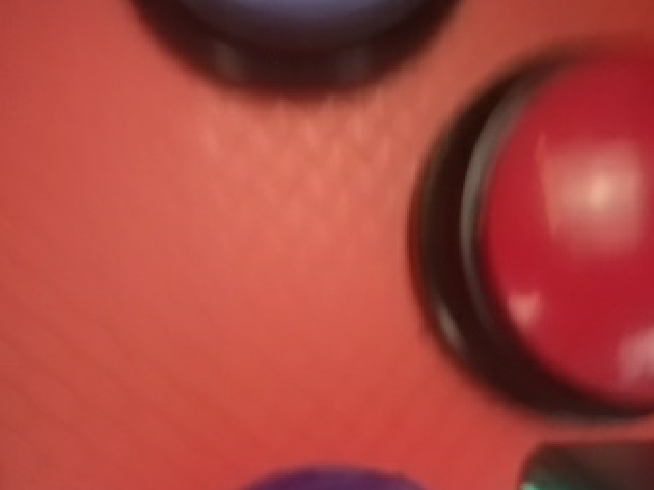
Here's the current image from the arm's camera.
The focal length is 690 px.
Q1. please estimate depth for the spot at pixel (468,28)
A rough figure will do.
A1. Approximately 17 cm

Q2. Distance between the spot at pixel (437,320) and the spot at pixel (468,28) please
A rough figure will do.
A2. Approximately 7 cm

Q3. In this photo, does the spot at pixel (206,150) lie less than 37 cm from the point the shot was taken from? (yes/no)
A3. Yes

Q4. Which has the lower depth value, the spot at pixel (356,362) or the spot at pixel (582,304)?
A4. The spot at pixel (582,304)

